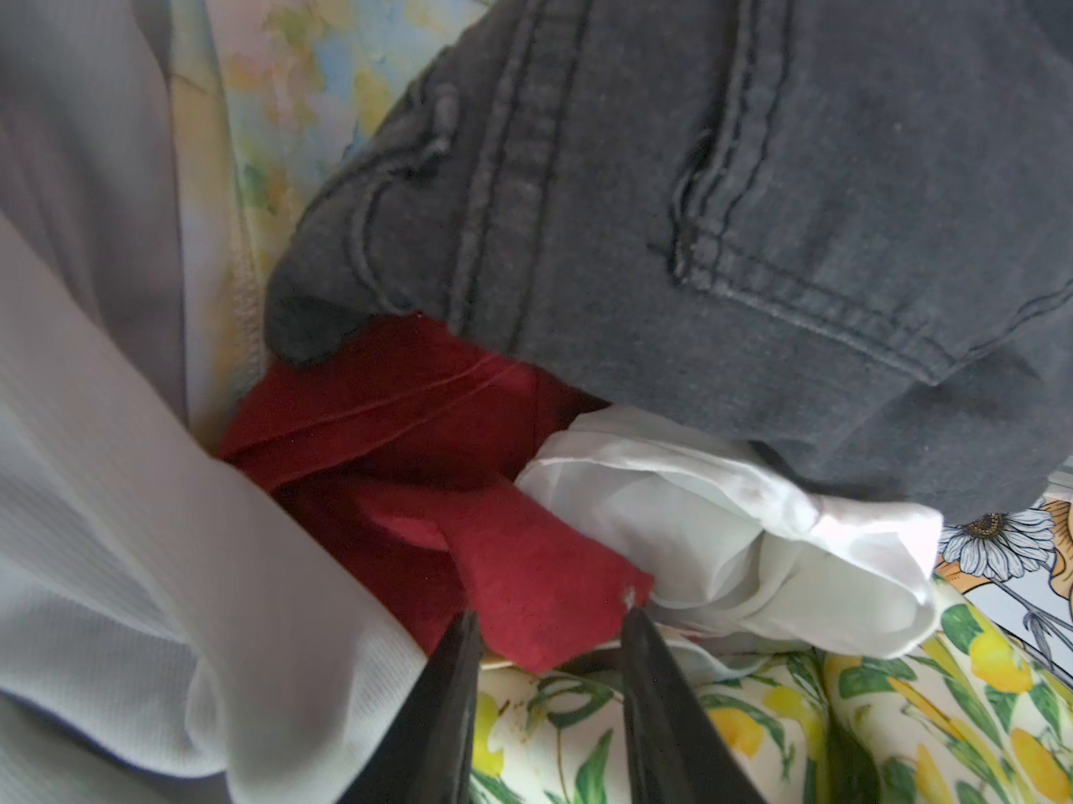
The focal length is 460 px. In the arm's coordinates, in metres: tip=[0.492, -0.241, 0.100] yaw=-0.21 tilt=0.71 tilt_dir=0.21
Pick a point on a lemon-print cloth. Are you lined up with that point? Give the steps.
Lemon-print cloth: pixel (910, 729)
Where the gripper would land, going straight down: (507, 602)
Error right in the picture ≈ 0.084 m
Error up in the picture ≈ -0.038 m
Picture right, in the arm's axes = (cos(yaw), sin(yaw)) = (cos(-0.21), sin(-0.21)) = (0.978, -0.208)
Picture up, in the arm's axes = (-sin(yaw), cos(yaw)) = (0.208, 0.978)
Move = error right × picture right + error up × picture up = 0.084 × (0.978, -0.208) + (-0.038) × (0.208, 0.978) = (0.074, -0.055) m
Goal = tip + move = (0.492, -0.241) + (0.074, -0.055) = (0.566, -0.296) m
Distance to move = √(0.074² + (-0.055)²) = 0.092 m
Lined up (within 0.02 m)? 0.092 ≥ 0.02, so no
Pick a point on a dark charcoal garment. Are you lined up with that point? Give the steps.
Dark charcoal garment: pixel (766, 191)
Where the gripper would land, going straight down: (507, 602)
Error right in the picture ≈ 0.033 m
Error up in the picture ≈ 0.082 m
Picture right, in the arm's axes = (cos(yaw), sin(yaw)) = (cos(-0.21), sin(-0.21)) = (0.978, -0.208)
Picture up, in the arm's axes = (-sin(yaw), cos(yaw)) = (0.208, 0.978)
Move = error right × picture right + error up × picture up = 0.033 × (0.978, -0.208) + 0.082 × (0.208, 0.978) = (0.049, 0.073) m
Goal = tip + move = (0.492, -0.241) + (0.049, 0.073) = (0.541, -0.168) m
Distance to move = √(0.049² + 0.073²) = 0.088 m
Lined up (within 0.02 m)? 0.088 ≥ 0.02, so no
